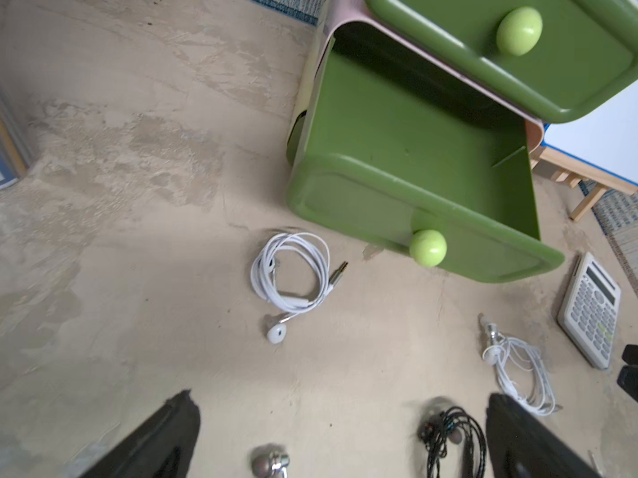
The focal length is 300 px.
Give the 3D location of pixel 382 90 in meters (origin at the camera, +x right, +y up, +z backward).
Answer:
(0.059, 0.126, -0.270)

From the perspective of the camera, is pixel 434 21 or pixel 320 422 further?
pixel 320 422

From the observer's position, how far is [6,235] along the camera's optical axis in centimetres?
20.7

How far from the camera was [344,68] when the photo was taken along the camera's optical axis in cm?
26.0

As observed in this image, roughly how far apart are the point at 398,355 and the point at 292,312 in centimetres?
10.5

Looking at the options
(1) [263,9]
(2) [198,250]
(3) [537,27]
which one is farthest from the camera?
(1) [263,9]

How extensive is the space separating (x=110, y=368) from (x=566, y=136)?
19.70 inches

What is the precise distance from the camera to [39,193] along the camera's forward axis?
8.79 inches

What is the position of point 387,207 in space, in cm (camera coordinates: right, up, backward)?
(4.1, 1.8, -17.6)

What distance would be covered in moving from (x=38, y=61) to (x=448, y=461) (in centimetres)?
45.3

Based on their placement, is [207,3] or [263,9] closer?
[207,3]

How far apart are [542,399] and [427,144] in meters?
0.280

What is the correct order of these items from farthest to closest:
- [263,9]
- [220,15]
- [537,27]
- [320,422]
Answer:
1. [263,9]
2. [220,15]
3. [320,422]
4. [537,27]

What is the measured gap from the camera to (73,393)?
0.607ft

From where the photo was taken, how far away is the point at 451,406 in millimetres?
262

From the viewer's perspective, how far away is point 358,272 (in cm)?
28.7

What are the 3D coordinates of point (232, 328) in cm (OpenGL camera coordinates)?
(-6.2, -6.2, -22.8)

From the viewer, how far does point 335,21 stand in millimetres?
199

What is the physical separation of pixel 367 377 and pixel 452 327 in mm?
112

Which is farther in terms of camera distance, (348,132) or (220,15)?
(220,15)

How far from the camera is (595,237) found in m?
0.494

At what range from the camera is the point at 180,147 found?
27.7cm

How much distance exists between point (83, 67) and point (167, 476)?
32.0 cm
